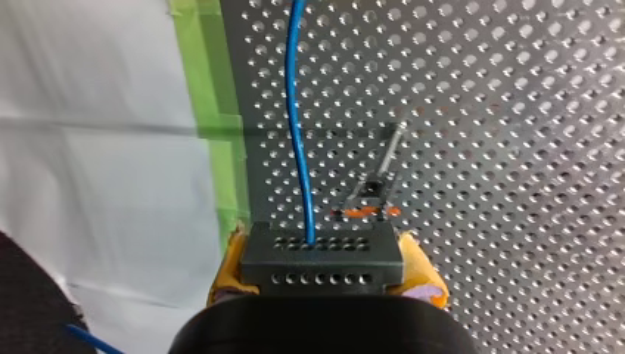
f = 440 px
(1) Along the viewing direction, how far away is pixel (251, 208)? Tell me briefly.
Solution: Close to 18.9 inches.
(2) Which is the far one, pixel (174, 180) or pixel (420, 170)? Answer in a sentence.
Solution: Pixel (174, 180) is more distant.
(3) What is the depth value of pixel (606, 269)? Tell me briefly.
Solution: Depth: 15.7 inches.
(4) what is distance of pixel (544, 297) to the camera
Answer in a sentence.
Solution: Its depth is about 16.8 inches.
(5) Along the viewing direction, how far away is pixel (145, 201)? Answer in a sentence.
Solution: The depth is 20.7 inches.
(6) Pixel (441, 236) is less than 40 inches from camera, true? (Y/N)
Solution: Y.
